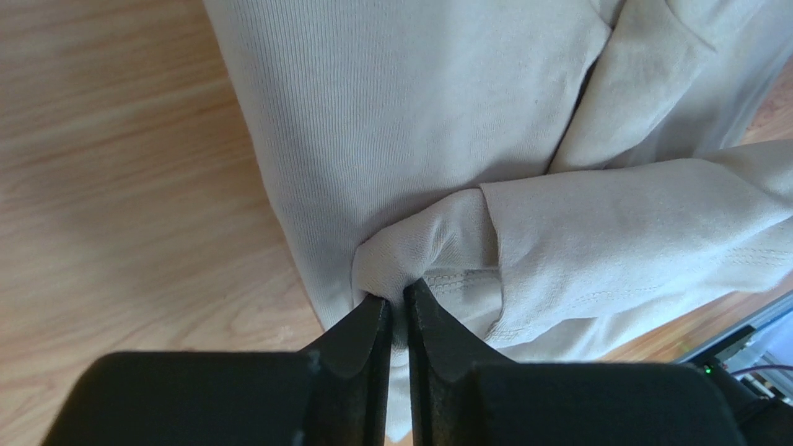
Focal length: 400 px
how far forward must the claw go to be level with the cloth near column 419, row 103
Roughly 1.7 cm ahead of the tips.
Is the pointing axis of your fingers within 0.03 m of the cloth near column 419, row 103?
No
